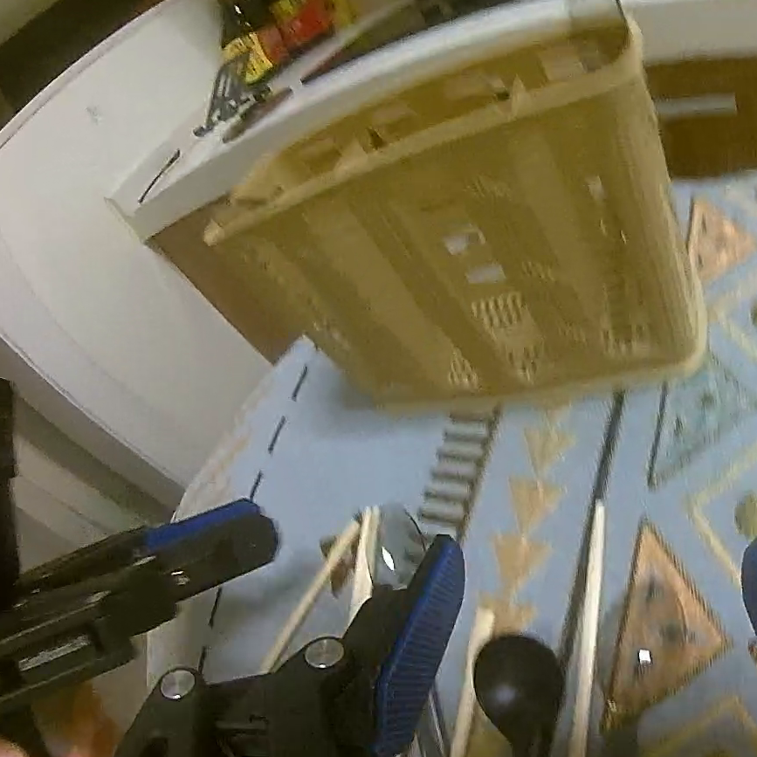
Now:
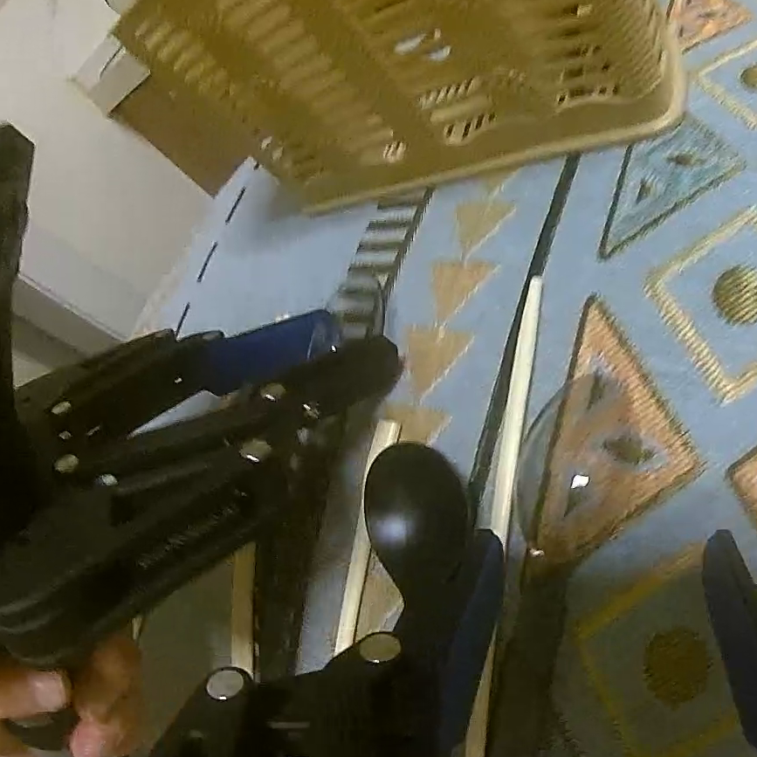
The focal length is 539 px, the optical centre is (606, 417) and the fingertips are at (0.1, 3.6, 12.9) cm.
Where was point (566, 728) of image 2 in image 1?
out of view
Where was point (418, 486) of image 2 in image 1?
[528, 667]
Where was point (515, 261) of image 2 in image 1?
[580, 486]
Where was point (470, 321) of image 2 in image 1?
[547, 534]
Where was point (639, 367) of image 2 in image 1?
[681, 571]
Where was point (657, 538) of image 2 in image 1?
[701, 693]
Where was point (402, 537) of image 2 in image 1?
[517, 704]
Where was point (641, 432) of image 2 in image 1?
[685, 620]
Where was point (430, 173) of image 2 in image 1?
[496, 393]
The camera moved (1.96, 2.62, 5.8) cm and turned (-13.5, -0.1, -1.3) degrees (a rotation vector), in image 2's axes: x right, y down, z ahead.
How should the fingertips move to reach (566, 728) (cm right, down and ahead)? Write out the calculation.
Same point in image 1: out of view, so can't triangulate
Depth by eye ≈ 12.5 cm
Right of the camera ≈ -1.1 cm
Down from the camera ≈ 8.2 cm
Offset = (right, down, depth) - fingertips = (-1.1, 8.2, 12.5) - (0.1, 3.6, 12.9) = (-1.2, 4.6, -0.4) cm
Between the fingers? no
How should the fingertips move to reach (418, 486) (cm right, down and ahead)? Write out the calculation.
Same point in image 1: (528, 667)
Lens distortion: noticeable, but triangulation still works here
Without the rotation = (528, 667) rotated by (13.5, 0.1, 1.3) degrees = (531, 524)
Shift in x = 531 - 418 = 113 px
Pixels from centre = 531 - 606 = -75 px
Depth = (focal length · move right - pixels from centre · move ahead) / shift = (539 · 1.96 - (-75) · 5.8) / 113 = (1056.44 - (-435)) / 113 = 1491.44 / 113 = 13.2 cm
Right of the camera ≈ -4.9 cm
Down from the camera ≈ 1.8 cm
Offset = (right, down, depth) - fingertips = (-4.9, 1.8, 13.2) - (0.1, 3.6, 12.9) = (-5.0, -1.8, 0.3) cm
Between the fingers? maybe
